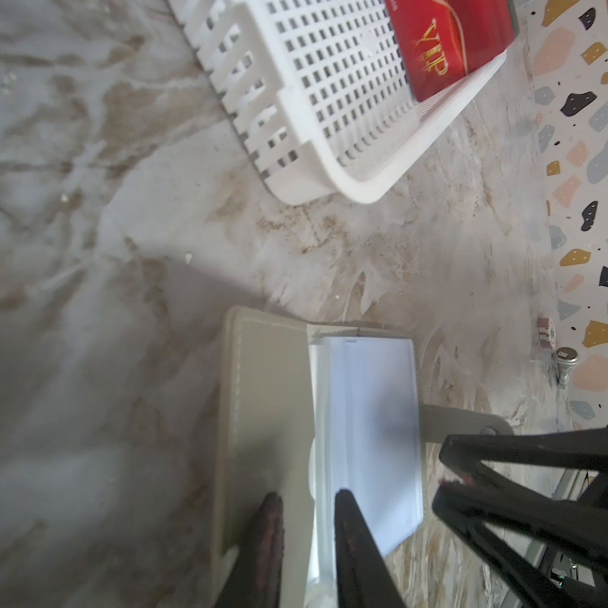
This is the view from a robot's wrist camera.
Prompt: gripper to the white basket at (333, 102): go left or go right?
Response: Right.

Prompt: Tell me how far into the scene the white basket at (333, 102) sits, measured from the camera. In centimetres, please. No need to be exact.
Response: 17 centimeters.

